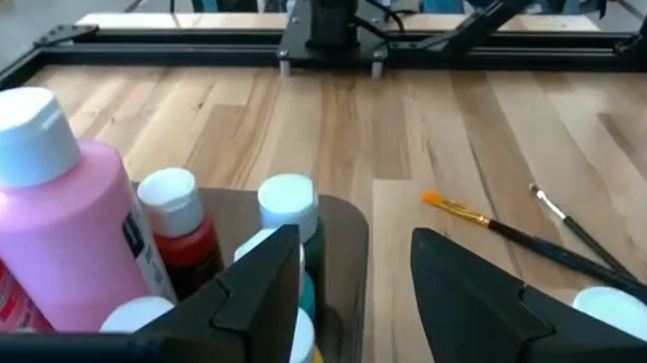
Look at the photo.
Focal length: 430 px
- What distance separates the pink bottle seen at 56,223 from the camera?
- The camera is 14 cm from the pink bottle seen at 56,223.
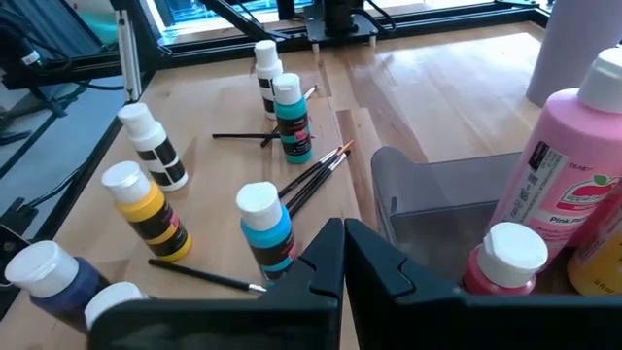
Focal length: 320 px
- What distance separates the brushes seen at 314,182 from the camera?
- The camera is 34 cm from the brushes seen at 314,182.
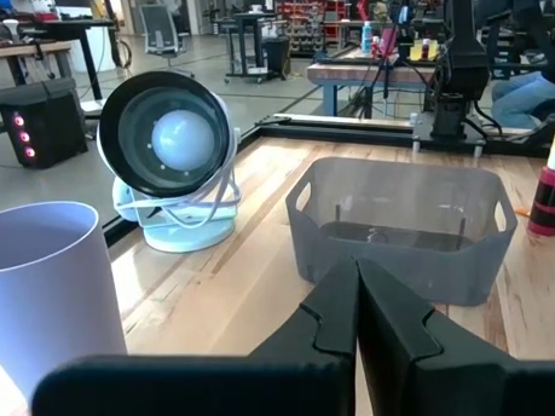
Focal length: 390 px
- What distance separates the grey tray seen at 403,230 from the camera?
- The camera is 45 cm from the grey tray seen at 403,230.
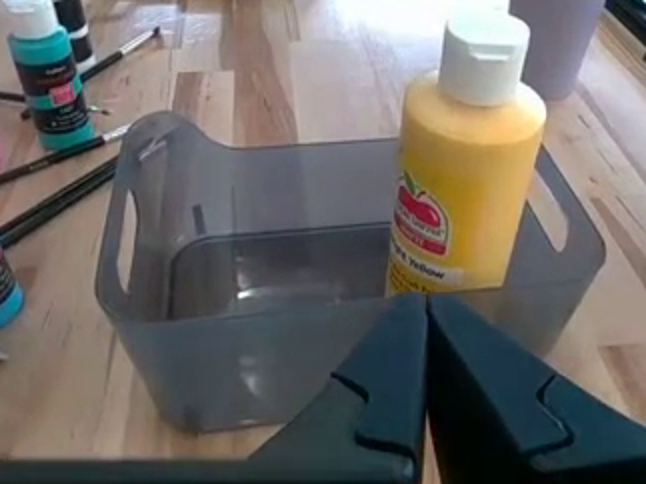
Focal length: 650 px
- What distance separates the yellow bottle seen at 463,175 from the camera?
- The camera is 21 cm from the yellow bottle seen at 463,175.
